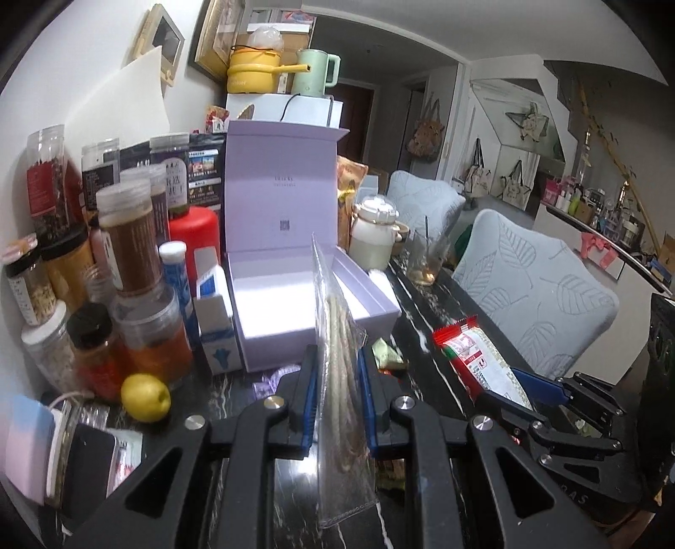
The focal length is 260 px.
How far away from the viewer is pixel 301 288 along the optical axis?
0.47 meters

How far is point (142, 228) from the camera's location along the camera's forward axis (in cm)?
18.2

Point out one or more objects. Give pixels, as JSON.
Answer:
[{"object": "clear rope-coil bag", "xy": [342, 338]}]

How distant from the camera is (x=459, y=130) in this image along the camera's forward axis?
166.8cm

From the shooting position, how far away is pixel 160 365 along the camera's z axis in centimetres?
22.5

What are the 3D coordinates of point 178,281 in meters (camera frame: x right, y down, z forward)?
(-0.180, -0.005, 0.258)

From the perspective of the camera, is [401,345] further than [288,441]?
Yes

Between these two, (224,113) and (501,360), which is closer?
(501,360)

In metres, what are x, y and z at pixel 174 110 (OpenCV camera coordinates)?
(-0.471, -0.513, 0.515)

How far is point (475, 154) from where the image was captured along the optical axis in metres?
1.80

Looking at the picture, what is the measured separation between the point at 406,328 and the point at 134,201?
0.42 meters

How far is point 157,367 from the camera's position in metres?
0.22

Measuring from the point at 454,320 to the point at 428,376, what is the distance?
17.0 centimetres

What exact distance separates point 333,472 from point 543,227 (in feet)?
6.50

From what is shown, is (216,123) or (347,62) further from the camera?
(347,62)

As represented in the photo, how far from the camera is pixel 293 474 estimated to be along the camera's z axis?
20.2cm

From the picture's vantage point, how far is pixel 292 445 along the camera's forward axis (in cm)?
6.4

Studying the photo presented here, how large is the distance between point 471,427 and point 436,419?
0.038ft
